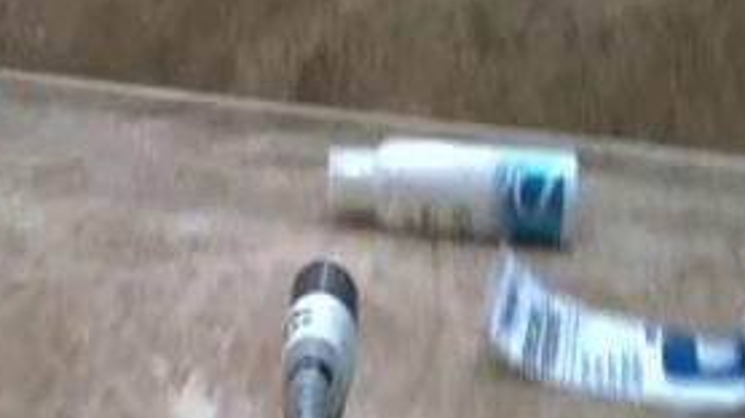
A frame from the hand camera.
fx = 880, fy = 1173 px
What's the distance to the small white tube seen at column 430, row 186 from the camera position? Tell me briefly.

Looks like 488 millimeters.

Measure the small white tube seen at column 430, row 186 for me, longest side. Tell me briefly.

Roughly 137 millimeters.

